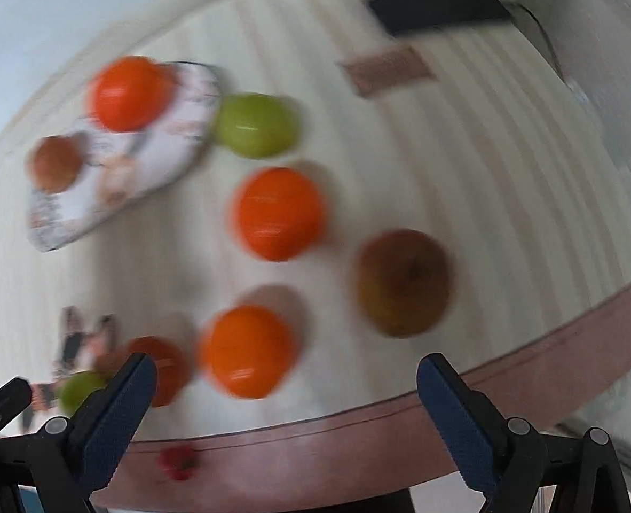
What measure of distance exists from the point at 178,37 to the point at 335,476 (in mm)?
496

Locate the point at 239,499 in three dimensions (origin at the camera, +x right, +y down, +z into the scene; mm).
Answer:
(-59, 204, 217)

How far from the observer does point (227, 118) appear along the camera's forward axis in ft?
0.753

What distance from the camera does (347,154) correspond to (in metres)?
0.252

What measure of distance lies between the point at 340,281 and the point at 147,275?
6.72 inches

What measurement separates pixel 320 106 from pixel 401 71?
0.273ft

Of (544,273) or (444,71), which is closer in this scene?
(544,273)

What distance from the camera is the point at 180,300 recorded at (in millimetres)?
258

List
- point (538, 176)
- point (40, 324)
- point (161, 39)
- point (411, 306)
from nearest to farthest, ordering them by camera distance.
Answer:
point (411, 306) < point (538, 176) < point (40, 324) < point (161, 39)

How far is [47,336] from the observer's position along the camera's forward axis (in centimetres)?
28.6

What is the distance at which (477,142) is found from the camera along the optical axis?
0.234 meters

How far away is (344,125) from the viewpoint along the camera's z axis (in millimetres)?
257

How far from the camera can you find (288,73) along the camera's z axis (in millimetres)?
278

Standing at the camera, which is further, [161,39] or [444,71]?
[161,39]

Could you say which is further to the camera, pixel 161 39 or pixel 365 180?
pixel 161 39

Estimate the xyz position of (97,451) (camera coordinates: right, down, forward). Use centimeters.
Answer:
(-5.3, 4.9, 5.8)

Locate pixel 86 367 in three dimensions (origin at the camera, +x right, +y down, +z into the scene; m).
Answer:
(-0.235, 0.115, 0.267)

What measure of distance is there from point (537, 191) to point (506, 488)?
242 mm

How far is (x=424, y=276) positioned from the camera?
174 mm

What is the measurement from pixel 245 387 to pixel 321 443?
0.259 ft

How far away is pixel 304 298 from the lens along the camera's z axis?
23.9cm

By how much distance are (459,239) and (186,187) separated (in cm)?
23.1

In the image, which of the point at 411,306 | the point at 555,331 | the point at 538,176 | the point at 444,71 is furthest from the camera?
the point at 444,71
